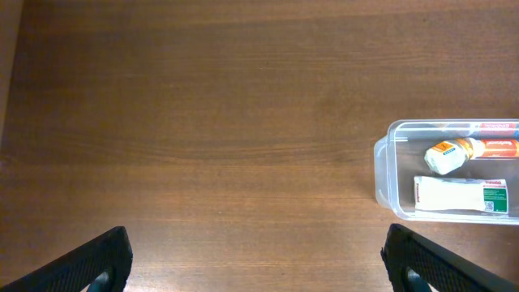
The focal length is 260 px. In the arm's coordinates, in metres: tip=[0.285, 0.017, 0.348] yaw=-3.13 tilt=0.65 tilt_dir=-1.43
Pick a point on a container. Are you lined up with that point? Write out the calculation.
Container: pixel (409, 166)
Going straight down, the gripper lands at: (279, 205)
Error right in the picture ≈ 0.218 m
Error up in the picture ≈ 0.066 m
Picture right, in the arm's axes = (cos(yaw), sin(yaw)) = (cos(-3.13), sin(-3.13)) = (-1.000, -0.012)
Picture up, in the arm's axes = (-sin(yaw), cos(yaw)) = (0.012, -1.000)
Move = error right × picture right + error up × picture up = 0.218 × (-1.000, -0.012) + 0.066 × (0.012, -1.000) = (-0.217, -0.069) m
Goal = tip + move = (0.285, 0.017) + (-0.217, -0.069) = (0.068, -0.052) m
Distance to move = √((-0.217)² + (-0.069)²) = 0.228 m
Lined up (within 0.02 m)? 0.228 ≥ 0.02, so no
